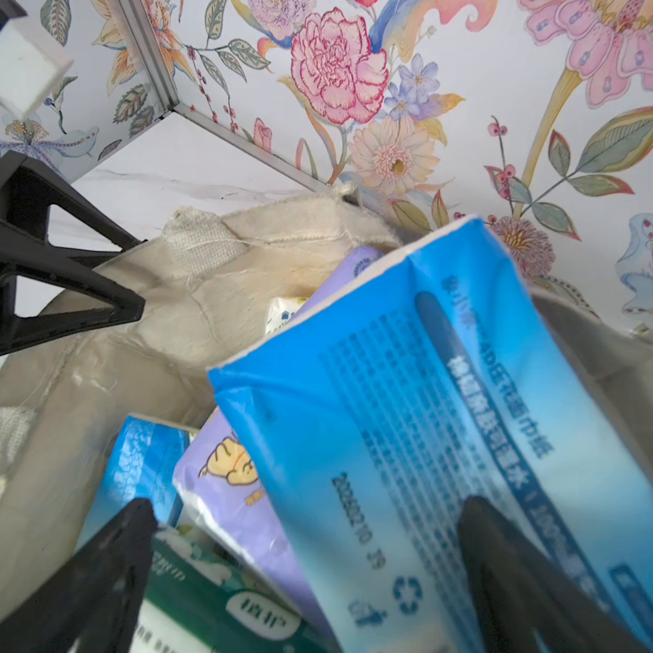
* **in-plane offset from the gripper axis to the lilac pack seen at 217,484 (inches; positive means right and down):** -1.5, 1.5
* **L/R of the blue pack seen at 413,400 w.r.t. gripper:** right
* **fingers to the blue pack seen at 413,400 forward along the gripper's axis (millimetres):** 11
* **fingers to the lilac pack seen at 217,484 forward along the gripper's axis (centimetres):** 4.4
